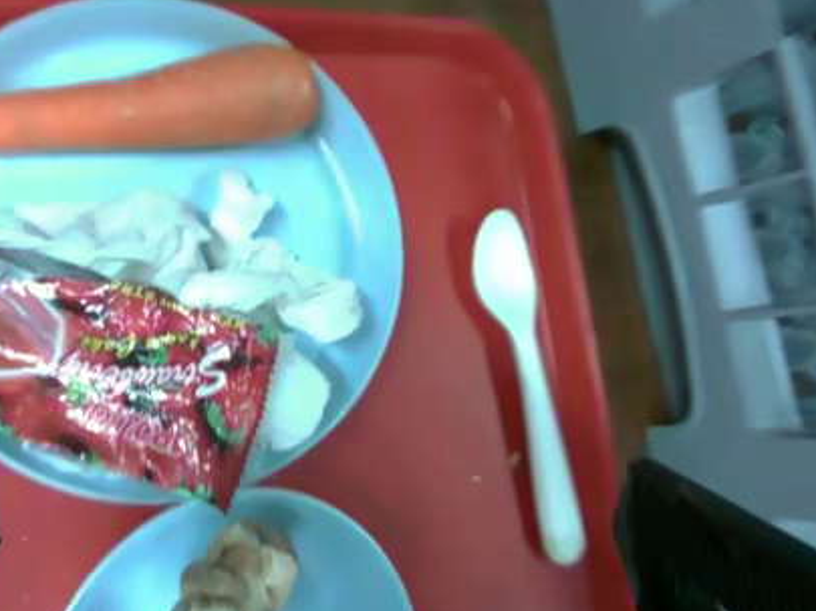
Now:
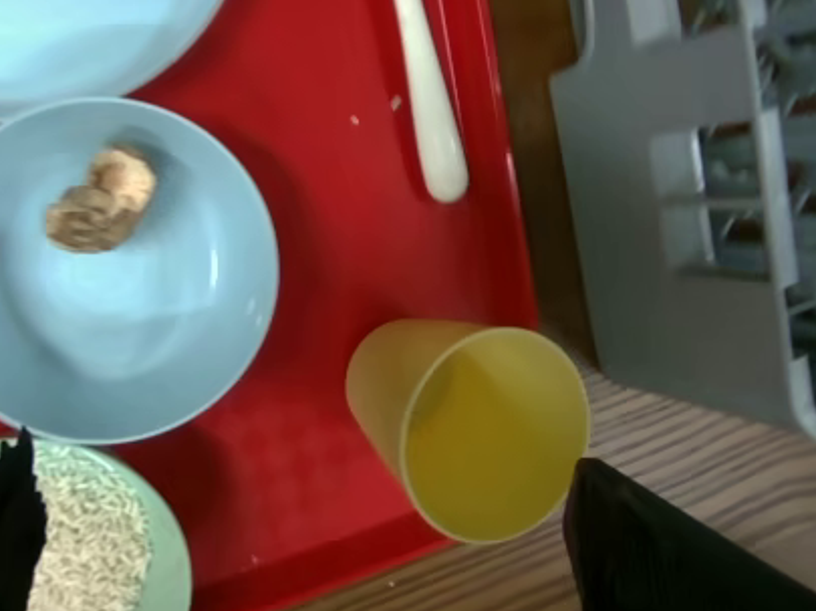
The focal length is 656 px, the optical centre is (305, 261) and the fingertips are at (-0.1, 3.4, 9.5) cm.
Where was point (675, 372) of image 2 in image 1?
out of view
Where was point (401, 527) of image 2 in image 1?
out of view
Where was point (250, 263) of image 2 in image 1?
out of view
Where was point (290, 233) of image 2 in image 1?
[425, 608]
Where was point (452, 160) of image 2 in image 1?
[572, 524]
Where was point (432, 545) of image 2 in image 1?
out of view
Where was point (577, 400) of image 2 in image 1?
out of view
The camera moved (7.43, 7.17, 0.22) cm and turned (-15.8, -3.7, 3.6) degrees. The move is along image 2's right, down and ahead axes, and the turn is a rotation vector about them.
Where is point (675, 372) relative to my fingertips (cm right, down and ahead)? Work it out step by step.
In image 1: out of view, so can't triangulate
Depth ≈ 29.4 cm
Right of the camera ≈ 16.8 cm
Down from the camera ≈ 5.0 cm
From the fingertips = (right, down, depth) − fingertips = (16.8, 5.0, 29.4) − (-0.1, 3.4, 9.5) = (16.9, 1.6, 19.9) cm
Between the fingers? no
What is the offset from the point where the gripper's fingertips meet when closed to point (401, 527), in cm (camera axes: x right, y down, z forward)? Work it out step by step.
In image 1: out of view, so can't triangulate
Depth ≈ 30.8 cm
Right of the camera = (x − centre x) × depth ÷ focal length = (401 − 305) × 30.8 ÷ 656 = 4.5 cm
Down from the camera = (y − centre y) × depth ÷ focal length = (527 − 261) × 30.8 ÷ 656 = 12.5 cm
From the fingertips = (right, down, depth) − fingertips = (4.5, 12.5, 30.8) − (-0.1, 3.4, 9.5) = (4.6, 9.1, 21.3) cm
Between the fingers? no
